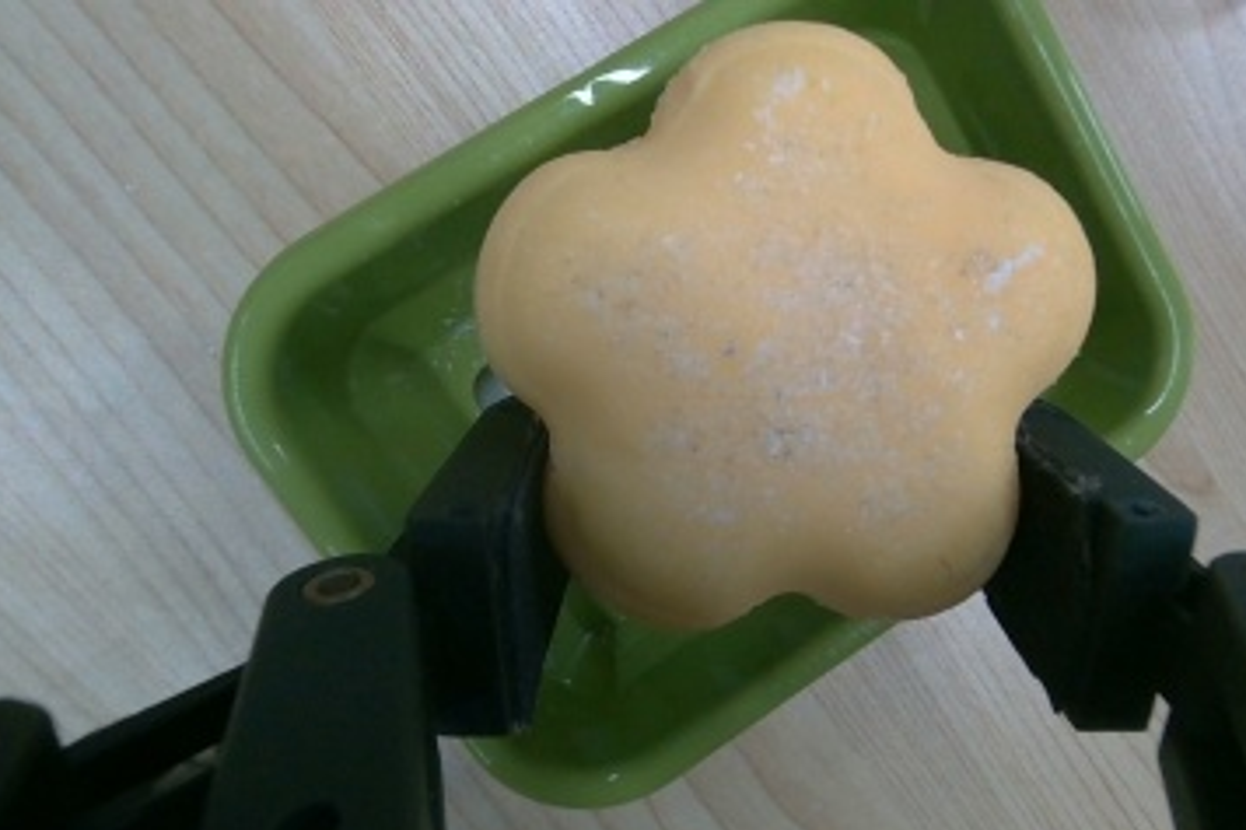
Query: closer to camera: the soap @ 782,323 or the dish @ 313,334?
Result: soap
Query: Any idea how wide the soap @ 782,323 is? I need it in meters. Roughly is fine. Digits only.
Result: 0.05
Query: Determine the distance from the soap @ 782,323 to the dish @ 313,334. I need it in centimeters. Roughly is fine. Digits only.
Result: 7
